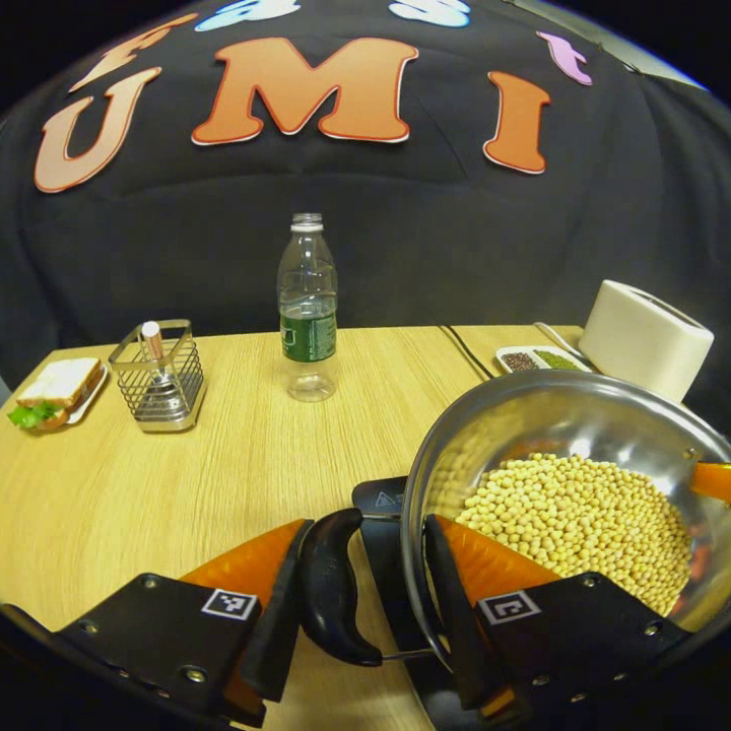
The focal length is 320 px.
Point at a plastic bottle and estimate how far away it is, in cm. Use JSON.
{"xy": [305, 277], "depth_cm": 30.5}
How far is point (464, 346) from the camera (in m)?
0.542
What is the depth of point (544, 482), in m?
0.203
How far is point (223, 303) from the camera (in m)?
0.564
